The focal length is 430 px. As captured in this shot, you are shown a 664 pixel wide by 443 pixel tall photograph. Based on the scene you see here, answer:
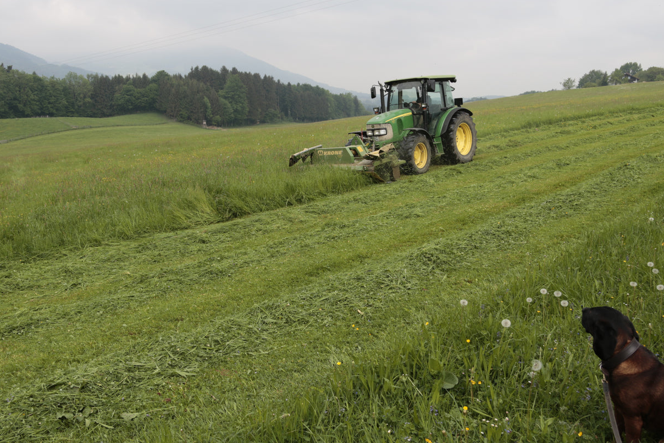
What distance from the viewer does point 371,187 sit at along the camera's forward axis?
10001 mm

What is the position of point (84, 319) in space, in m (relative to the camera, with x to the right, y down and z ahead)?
(-2.67, 1.06, 4.65)

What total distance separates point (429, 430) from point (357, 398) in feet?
1.72

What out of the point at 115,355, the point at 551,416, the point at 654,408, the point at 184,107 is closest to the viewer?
the point at 654,408

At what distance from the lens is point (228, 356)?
3.71 m

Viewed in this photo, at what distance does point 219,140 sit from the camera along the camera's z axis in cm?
2917

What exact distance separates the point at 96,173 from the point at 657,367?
15.4m

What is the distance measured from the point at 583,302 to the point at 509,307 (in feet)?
1.87

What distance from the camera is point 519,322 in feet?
10.4

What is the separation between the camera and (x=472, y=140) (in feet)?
41.8

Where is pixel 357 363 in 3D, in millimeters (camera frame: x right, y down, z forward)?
(172, 956, 2931)

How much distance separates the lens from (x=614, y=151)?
11438 mm

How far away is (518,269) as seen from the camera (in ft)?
15.3

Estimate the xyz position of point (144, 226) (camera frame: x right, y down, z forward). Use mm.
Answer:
(-3438, 85, 7879)

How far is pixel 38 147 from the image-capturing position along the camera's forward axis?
36957 millimetres

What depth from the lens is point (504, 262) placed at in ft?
16.8

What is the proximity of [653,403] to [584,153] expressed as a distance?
11277 millimetres

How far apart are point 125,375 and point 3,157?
3233 cm

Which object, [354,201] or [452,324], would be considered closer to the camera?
[452,324]

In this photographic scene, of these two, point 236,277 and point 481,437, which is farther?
point 236,277

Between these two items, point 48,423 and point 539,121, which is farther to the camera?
point 539,121

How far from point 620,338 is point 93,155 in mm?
28257

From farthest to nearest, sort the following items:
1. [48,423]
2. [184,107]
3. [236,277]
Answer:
[184,107]
[236,277]
[48,423]
